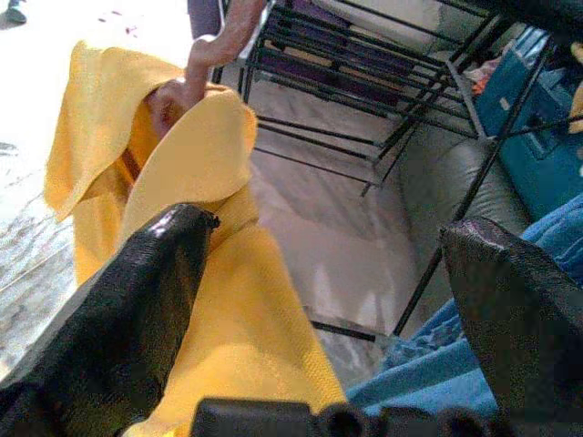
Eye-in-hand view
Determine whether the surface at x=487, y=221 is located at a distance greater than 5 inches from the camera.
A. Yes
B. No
B
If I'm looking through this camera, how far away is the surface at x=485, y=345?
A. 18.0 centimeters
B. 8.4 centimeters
B
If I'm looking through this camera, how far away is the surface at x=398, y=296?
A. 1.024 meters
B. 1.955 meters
A
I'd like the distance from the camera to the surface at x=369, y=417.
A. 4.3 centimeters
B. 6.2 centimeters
B
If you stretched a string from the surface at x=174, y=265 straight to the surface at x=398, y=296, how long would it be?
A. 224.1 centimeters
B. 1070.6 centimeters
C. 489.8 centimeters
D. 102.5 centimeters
D
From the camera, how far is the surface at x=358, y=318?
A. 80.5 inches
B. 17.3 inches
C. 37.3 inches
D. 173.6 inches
C
